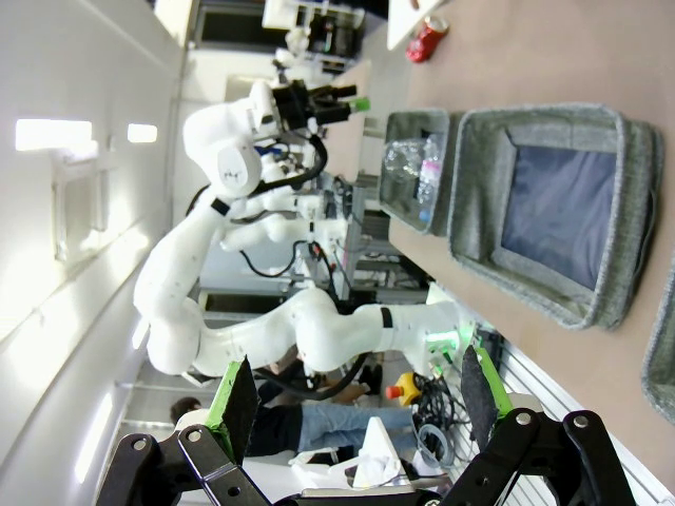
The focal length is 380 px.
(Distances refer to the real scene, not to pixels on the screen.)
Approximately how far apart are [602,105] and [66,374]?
307.7cm

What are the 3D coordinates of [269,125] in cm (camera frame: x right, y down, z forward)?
(-11.5, -23.9, 64.3)

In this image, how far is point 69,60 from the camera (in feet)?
6.554

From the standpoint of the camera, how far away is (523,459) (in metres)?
0.081

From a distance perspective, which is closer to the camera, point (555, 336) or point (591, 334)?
point (591, 334)

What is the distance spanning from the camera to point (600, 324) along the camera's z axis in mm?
318

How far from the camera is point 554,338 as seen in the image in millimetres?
432

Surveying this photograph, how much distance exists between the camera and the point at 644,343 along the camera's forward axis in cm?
29.3

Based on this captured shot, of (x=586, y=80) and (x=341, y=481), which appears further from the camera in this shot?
(x=341, y=481)

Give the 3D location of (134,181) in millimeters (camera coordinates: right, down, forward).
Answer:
(-2135, -856, 3680)

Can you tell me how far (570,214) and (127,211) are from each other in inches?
154.85

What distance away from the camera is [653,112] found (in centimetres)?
27.8

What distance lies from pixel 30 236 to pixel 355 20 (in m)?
4.598

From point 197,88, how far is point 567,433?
6.250m

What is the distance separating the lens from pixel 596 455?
7.3cm

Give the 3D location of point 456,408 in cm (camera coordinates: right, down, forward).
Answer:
(29.3, 35.4, 85.9)

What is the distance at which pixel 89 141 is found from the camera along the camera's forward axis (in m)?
2.509

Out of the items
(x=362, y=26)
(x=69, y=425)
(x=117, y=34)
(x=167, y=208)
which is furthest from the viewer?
(x=167, y=208)

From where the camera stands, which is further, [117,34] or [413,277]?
[117,34]

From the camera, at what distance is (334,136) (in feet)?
7.487

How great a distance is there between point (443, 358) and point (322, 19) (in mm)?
5036

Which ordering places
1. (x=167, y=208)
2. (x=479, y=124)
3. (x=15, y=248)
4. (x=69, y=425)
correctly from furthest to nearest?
1. (x=167, y=208)
2. (x=69, y=425)
3. (x=15, y=248)
4. (x=479, y=124)

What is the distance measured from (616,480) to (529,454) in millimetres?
27
